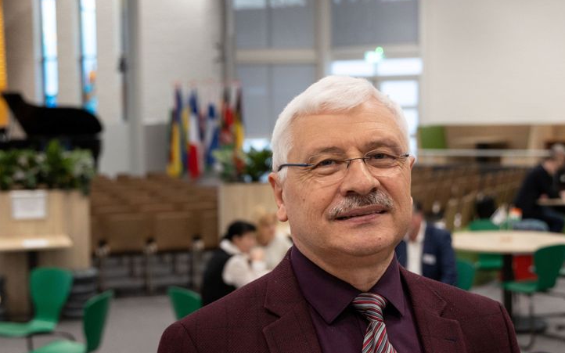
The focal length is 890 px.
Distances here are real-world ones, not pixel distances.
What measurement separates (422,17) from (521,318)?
13899 mm

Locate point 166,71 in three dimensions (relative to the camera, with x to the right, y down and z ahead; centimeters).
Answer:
(-243, -220, 1865)

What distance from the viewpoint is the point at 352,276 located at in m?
1.37

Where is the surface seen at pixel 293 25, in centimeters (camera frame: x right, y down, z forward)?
(26, -375, 2223)

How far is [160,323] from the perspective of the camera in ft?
27.8

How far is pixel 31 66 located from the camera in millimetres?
19611

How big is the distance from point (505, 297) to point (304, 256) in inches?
255

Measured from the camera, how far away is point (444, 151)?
19300mm

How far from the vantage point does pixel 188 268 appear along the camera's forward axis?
11510 mm

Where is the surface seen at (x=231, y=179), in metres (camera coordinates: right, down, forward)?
(-0.58, 0.04, 10.14)

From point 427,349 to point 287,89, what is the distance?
831 inches

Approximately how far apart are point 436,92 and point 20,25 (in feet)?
31.8

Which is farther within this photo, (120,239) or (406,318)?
(120,239)

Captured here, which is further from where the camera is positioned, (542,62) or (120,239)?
(542,62)

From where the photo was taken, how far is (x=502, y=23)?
20.4 metres

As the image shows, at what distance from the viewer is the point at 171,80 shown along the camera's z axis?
18.8 metres

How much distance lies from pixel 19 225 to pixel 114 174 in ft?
30.9

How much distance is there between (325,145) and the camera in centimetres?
137

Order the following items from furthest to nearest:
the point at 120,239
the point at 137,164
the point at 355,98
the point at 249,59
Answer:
the point at 249,59 → the point at 137,164 → the point at 120,239 → the point at 355,98

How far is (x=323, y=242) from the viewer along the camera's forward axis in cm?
135

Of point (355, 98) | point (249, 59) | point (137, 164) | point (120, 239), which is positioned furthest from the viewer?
point (249, 59)

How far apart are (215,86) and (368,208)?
1782cm

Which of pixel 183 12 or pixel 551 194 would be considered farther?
pixel 183 12
